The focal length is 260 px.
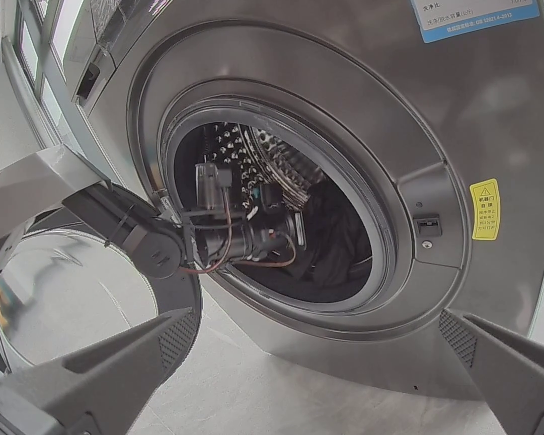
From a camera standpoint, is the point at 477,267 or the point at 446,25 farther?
the point at 477,267

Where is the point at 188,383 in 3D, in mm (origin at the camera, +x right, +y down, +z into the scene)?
(-265, 513, 743)

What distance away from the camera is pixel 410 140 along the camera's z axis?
15.2 centimetres

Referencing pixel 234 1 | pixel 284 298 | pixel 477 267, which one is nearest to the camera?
pixel 234 1

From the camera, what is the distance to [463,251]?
0.180 m

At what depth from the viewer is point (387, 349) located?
1.137 ft

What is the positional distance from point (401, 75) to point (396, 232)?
0.135 meters

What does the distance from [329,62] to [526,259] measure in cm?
21.5

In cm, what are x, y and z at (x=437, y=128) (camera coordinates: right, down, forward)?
(10.1, -5.3, 13.4)

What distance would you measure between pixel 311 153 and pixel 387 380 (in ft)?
1.553

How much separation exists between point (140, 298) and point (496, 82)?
507 mm

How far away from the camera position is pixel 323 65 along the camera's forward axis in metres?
0.151

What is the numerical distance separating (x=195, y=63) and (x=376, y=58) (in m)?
0.162

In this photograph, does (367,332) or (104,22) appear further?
(367,332)

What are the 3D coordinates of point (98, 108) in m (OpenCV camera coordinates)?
(-0.278, -0.160, 0.354)

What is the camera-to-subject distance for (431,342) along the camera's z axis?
0.283 meters

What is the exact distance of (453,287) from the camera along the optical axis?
0.691ft

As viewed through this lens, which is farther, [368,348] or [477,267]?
[368,348]

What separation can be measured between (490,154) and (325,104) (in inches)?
4.62

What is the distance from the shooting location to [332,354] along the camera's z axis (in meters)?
0.464

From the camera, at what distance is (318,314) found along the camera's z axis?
1.256 ft

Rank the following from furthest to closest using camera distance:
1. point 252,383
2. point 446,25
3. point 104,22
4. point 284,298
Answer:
point 252,383, point 284,298, point 104,22, point 446,25

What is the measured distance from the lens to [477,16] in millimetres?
81
